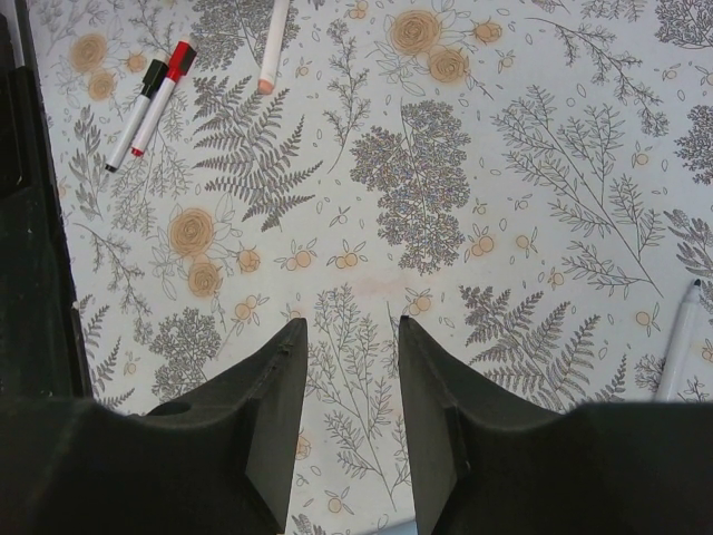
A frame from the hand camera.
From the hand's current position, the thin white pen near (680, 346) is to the right.
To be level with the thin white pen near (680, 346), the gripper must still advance 2.3 in.
